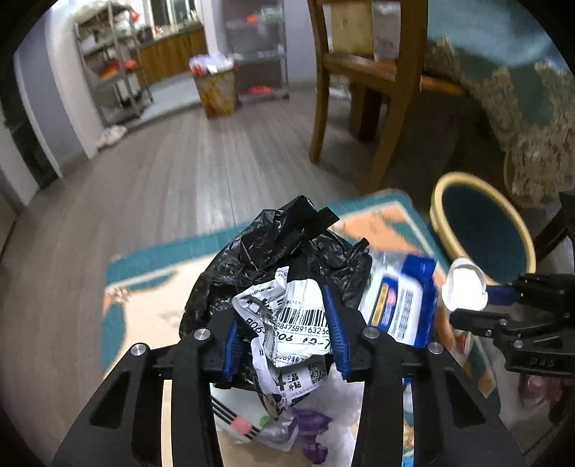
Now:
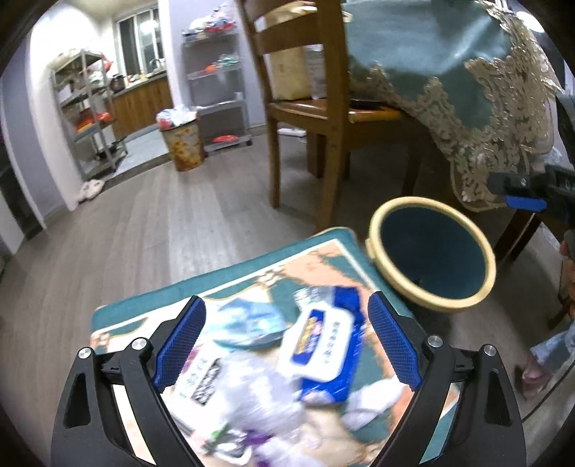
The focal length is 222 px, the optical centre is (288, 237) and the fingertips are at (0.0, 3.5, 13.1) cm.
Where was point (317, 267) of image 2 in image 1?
[381, 229]
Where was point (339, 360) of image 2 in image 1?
[412, 335]
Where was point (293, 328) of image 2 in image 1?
[366, 295]
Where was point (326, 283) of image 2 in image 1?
[390, 247]
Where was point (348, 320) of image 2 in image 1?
[419, 291]
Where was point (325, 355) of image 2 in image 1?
[401, 329]
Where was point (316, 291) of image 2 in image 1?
[386, 256]
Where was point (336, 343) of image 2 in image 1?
[410, 317]
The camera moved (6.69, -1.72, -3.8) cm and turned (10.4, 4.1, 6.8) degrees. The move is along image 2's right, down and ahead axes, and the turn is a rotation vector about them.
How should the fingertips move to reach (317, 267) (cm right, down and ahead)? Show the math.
Match in image 1: (381, 229)
Lens distortion: too large to triangulate
Depth ≈ 34.5 cm
Right of the camera = (x - centre x) · depth / focal length = (317 - 288) · 34.5 / 222 = 4.5 cm
Down from the camera = (y - centre y) · depth / focal length = (267 - 237) · 34.5 / 222 = 4.7 cm
Offset = (right, down, depth) - fingertips = (4.5, 4.7, 34.5) - (0.0, 3.5, 13.1) = (4.5, 1.2, 21.4) cm
If I closed now, would that point be between the fingertips? no
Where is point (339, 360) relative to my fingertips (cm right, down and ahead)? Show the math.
Match in image 1: (412, 335)
Lens distortion: too large to triangulate
Depth ≈ 20.2 cm
Right of the camera ≈ 5.3 cm
Down from the camera ≈ 12.9 cm
Offset = (right, down, depth) - fingertips = (5.3, 12.9, 20.2) - (0.0, 3.5, 13.1) = (5.3, 9.4, 7.1) cm
If I closed now, would that point be between the fingertips? no
